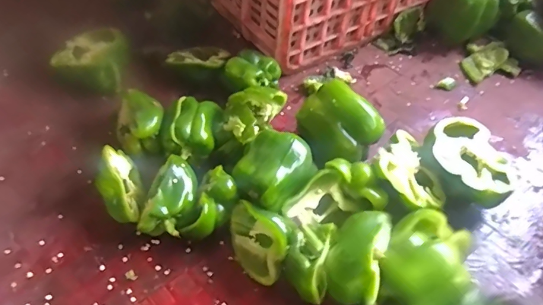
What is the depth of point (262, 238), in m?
0.41
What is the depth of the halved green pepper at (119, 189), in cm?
47.5
